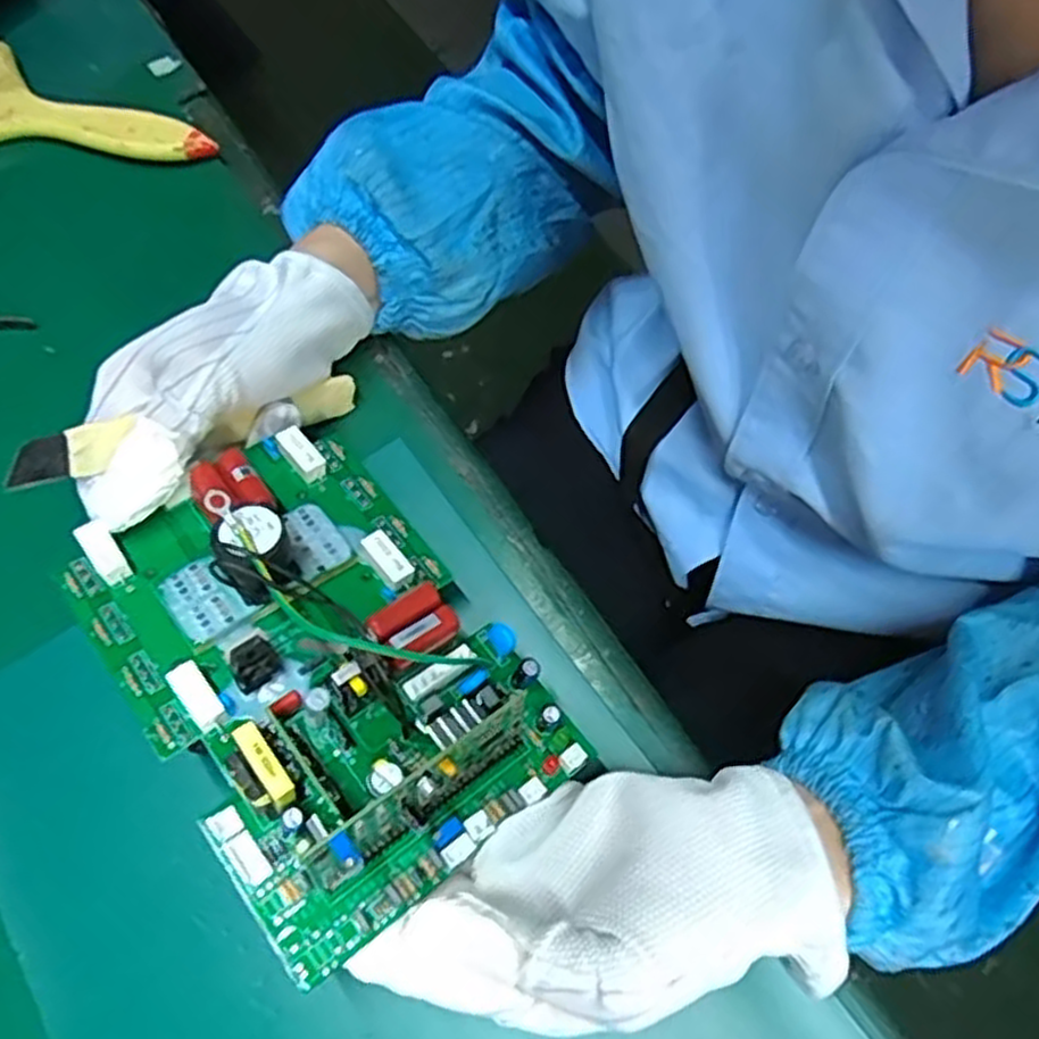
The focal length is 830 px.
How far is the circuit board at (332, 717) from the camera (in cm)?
28.5
